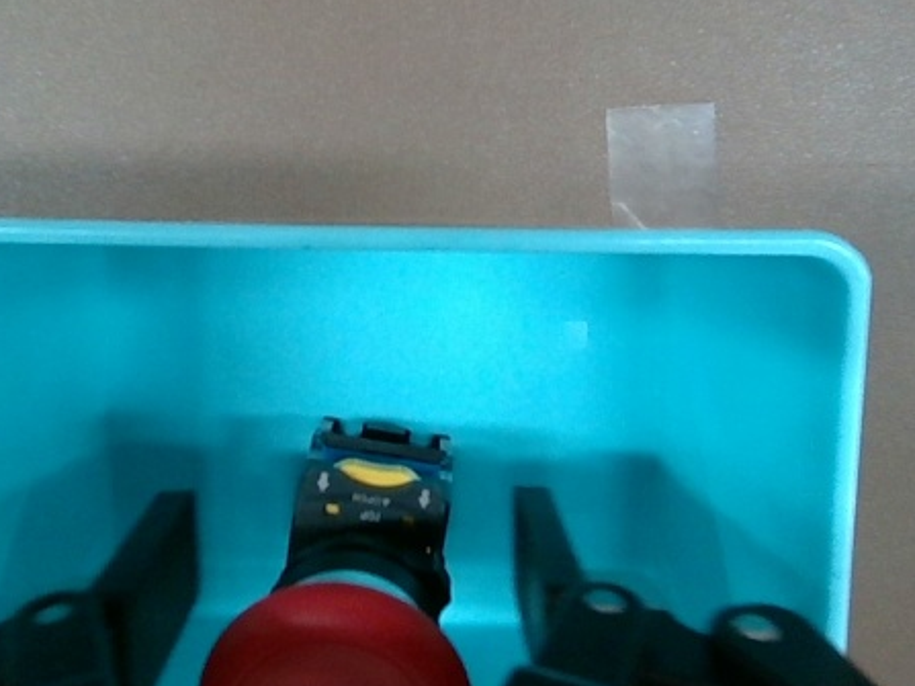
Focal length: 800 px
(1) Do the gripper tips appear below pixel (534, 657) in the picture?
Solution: No.
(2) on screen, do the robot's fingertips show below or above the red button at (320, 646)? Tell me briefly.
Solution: In the photo, the robot's fingertips are above the red button at (320, 646).
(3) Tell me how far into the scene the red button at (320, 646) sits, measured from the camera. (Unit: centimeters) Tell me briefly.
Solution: Approximately 10.1 cm.
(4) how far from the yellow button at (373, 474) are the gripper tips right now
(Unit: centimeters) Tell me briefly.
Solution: Looks like 3.0 cm.
